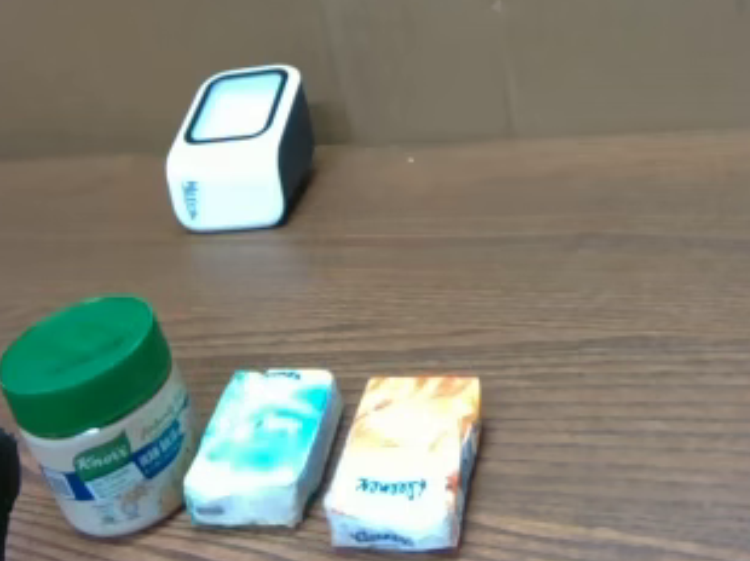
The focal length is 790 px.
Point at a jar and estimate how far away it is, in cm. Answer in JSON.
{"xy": [93, 385], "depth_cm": 30.6}
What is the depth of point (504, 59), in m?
0.631
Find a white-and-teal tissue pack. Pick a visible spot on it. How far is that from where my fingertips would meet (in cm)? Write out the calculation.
Where the fingertips would meet: at (414, 461), depth ~ 9.5 cm
White-and-teal tissue pack: at (255, 477), depth ~ 32.3 cm
Ahead = object depth - fingertip depth = 32.3 - 9.5 = 22.8 cm
Right of the fingertips ~ -6.6 cm
Down from the fingertips ~ 9.1 cm
Distance = sqrt(ahead**2 + right**2 + down**2) = sqrt(22.8**2 + (-6.6)**2 + 9.1**2) = 25.4 cm
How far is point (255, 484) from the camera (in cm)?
32.2
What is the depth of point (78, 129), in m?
0.816
